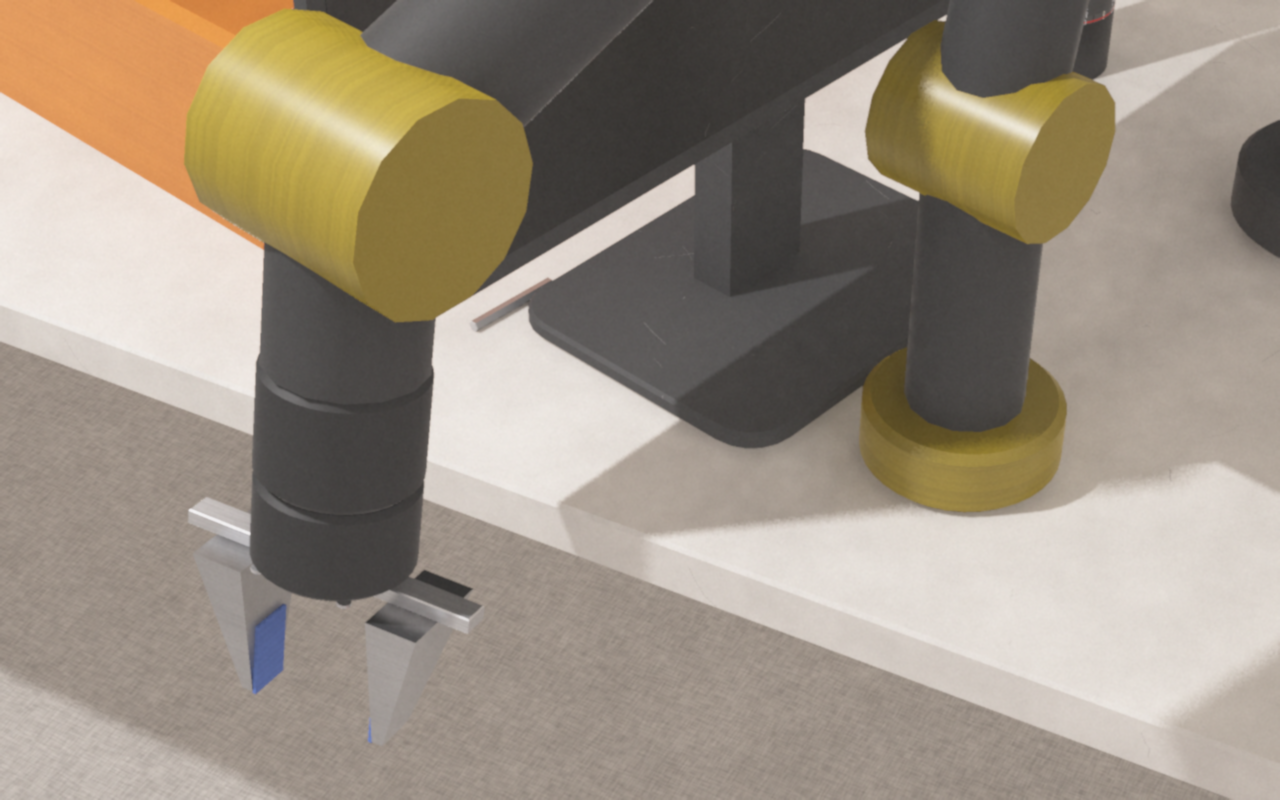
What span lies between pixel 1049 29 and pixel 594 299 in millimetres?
327

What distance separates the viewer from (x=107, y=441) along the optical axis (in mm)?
2135

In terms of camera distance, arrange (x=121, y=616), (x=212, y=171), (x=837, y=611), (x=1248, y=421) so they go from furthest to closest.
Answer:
(x=121, y=616) → (x=1248, y=421) → (x=837, y=611) → (x=212, y=171)

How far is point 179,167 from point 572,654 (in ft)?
2.45

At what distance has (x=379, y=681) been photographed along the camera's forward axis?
2.586ft

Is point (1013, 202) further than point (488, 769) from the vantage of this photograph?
No

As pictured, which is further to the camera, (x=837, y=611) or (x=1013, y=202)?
(x=837, y=611)

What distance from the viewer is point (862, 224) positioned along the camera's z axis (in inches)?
49.20

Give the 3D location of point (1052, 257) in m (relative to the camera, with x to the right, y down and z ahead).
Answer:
(0.219, -0.076, 1.241)

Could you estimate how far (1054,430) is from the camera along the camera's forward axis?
1077mm

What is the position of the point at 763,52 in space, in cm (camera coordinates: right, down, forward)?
(5.9, -16.5, 111.0)

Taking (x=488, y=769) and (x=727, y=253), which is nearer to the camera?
(x=727, y=253)

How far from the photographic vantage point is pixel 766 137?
1.16 meters

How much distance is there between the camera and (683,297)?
120.0 centimetres

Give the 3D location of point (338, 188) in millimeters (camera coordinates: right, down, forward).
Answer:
(-87, -61, 676)

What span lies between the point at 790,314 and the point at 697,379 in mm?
72

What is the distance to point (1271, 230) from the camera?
1.23m

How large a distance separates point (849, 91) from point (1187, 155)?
0.20 metres

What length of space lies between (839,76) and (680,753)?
2.608ft

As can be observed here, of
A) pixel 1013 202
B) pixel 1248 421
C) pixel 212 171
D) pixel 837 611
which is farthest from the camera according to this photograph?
pixel 1248 421

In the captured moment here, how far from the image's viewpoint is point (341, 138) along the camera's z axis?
26.71 inches

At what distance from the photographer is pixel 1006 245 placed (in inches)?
39.74

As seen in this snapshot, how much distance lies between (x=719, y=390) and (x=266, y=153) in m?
0.48
